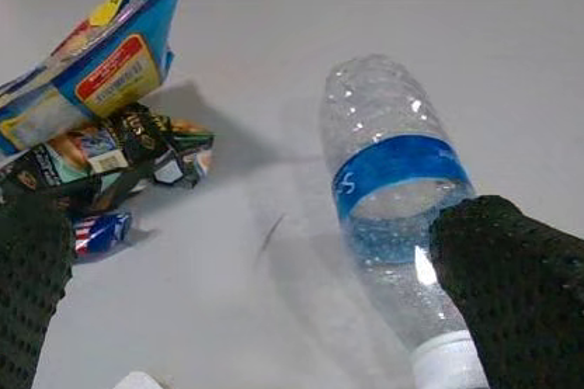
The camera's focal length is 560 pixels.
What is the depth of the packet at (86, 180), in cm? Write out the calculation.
True size ~ 4.1 cm
Opposite edges: (72, 131), (96, 213)
Size in the image = sqrt((96 - 72)**2 + (213 - 131)**2) = 85 px
Distance from the camera = focal length * true size / size in the image = 560 * 4.1 / 85 = 27.0 cm
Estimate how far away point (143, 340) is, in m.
0.210
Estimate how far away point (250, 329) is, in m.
0.209
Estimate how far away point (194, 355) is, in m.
0.202
